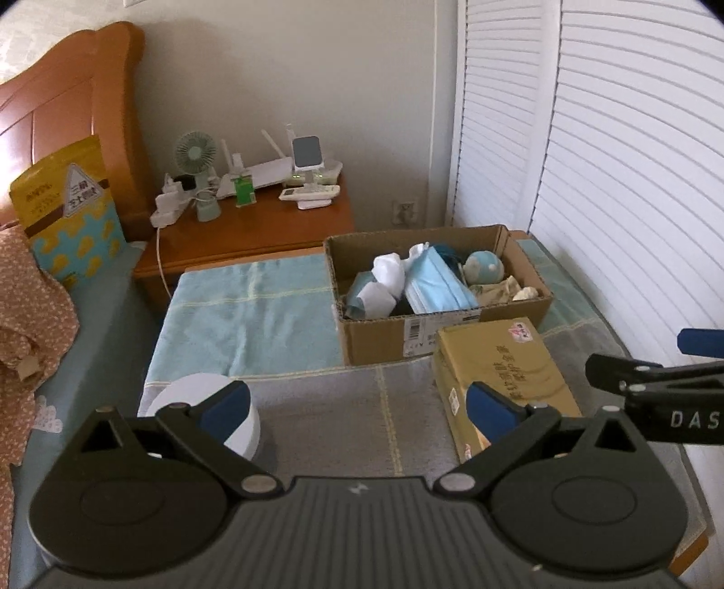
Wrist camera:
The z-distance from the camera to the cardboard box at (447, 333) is 29 cm.
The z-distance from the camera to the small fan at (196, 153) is 64 cm.
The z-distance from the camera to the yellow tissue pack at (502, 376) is 25 cm.
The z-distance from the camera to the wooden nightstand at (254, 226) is 68 cm.
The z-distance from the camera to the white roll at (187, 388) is 24 cm.
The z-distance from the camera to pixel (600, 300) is 39 cm.
